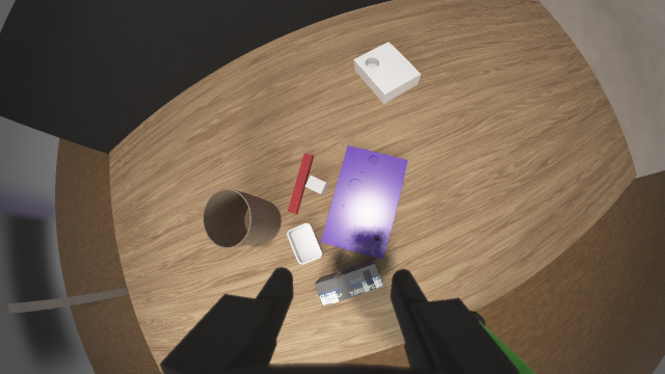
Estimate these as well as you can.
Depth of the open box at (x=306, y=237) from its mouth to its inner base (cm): 1.6
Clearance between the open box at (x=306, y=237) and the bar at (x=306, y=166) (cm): 2.6
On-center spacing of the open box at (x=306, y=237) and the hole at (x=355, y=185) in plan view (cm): 15.5
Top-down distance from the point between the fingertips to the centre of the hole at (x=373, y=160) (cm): 16.4
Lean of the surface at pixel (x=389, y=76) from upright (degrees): 90
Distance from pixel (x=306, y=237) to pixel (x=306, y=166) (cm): 14.5
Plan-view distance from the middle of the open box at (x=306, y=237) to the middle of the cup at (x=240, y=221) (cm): 10.9
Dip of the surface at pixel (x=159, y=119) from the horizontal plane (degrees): 0
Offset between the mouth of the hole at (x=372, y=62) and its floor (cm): 2.3
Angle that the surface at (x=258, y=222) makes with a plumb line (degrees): 1
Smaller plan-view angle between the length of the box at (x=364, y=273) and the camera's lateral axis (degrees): 21
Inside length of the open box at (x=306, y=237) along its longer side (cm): 6.8
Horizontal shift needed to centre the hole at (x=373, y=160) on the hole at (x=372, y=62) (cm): 21.7
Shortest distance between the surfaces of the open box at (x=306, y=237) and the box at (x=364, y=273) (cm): 3.9
